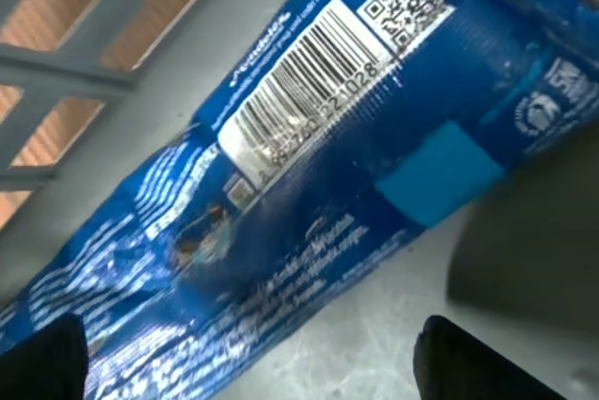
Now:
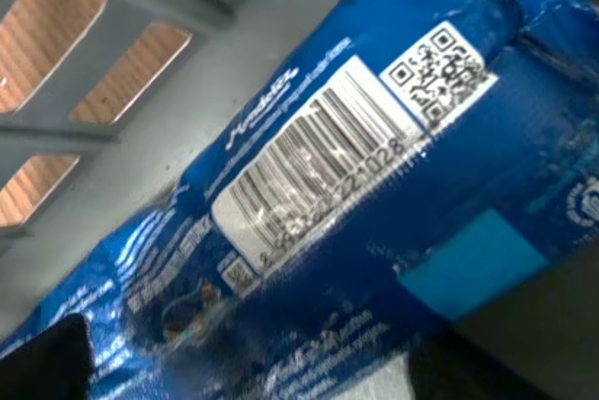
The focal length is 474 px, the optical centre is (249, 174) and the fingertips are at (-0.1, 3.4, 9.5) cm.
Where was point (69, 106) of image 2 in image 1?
[98, 50]
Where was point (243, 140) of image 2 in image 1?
[245, 76]
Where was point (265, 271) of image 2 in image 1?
[264, 186]
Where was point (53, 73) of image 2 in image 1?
[86, 16]
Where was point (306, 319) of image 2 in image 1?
[298, 226]
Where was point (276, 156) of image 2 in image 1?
[273, 86]
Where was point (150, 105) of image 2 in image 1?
[165, 55]
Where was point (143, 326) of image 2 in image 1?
[160, 250]
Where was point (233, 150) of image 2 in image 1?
[236, 86]
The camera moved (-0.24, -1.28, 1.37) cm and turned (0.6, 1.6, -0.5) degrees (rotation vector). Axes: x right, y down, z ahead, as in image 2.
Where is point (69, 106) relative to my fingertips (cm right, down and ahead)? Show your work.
Match in image 1: (98, 50)
Lens distortion: small
Without the rotation = (98, 50) rotated by (-0.6, -1.6, 0.5) degrees = (85, 53)
Parallax in y = 53 - 106 = -53 px
Pixels from centre = 53 - 174 = -121 px
Depth = (focal length · move down - pixels from centre · move ahead) / parallax = (474 · (-1.28) - (-121) · 1.37) / (-53) = (-606.72 - (-165.77)) / (-53) = -440.95 / (-53) = 8.3 cm
Right of the camera = (x - centre x) · depth / focal length = (69 - 249) · 8.3 / 474 = -3.2 cm
Down from the camera = (y - centre y) · depth / focal length = (106 - 174) · 8.3 / 474 = -1.2 cm
From the fingertips = (right, down, depth) - fingertips = (-3.2, -1.2, 8.3) - (-0.1, 3.4, 9.5) = (-3.1, -4.6, -1.2) cm
Between the fingers? no
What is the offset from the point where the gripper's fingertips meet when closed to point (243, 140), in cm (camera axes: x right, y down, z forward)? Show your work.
Match in image 1: (245, 76)
Lens distortion: small
Without the rotation = (245, 76) rotated by (-0.6, -1.6, 0.5) degrees = (233, 81)
Parallax in y = 81 - 140 = -59 px
Pixels from centre = 81 - 174 = -93 px
Depth = (focal length · move down - pixels from centre · move ahead) / parallax = (474 · (-1.28) - (-93) · 1.37) / (-59) = (-606.72 - (-127.41)) / (-59) = -479.31 / (-59) = 8.1 cm
Right of the camera = (x - centre x) · depth / focal length = (243 - 249) · 8.1 / 474 = -0.1 cm
Down from the camera = (y - centre y) · depth / focal length = (140 - 174) · 8.1 / 474 = -0.6 cm
From the fingertips = (right, down, depth) - fingertips = (-0.1, -0.6, 8.1) - (-0.1, 3.4, 9.5) = (0.0, -4.0, -1.4) cm
Between the fingers? no
